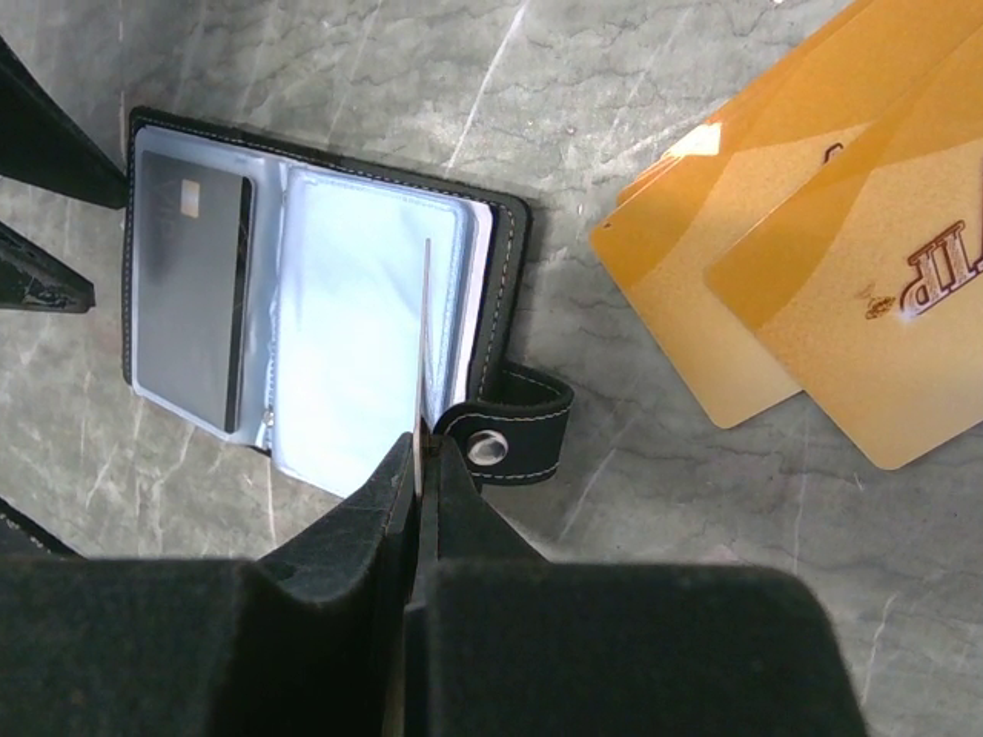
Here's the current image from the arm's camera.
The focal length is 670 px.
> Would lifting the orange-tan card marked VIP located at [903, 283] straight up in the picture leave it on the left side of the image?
No
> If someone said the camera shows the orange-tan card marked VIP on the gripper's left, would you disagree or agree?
Disagree
